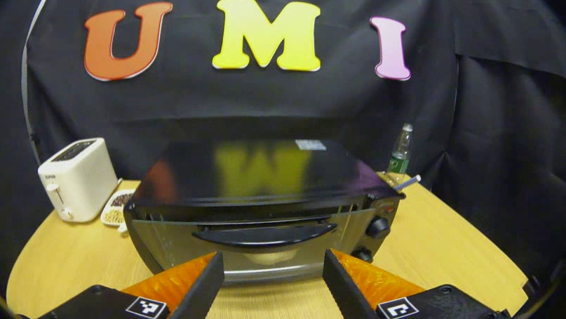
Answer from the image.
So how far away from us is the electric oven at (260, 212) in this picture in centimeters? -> 20.8 cm or so.
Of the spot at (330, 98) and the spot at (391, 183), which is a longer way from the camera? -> The spot at (330, 98), by depth.
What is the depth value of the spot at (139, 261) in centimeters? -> 28.4 cm, roughly.
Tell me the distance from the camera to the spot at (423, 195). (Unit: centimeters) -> It's 53.7 cm away.
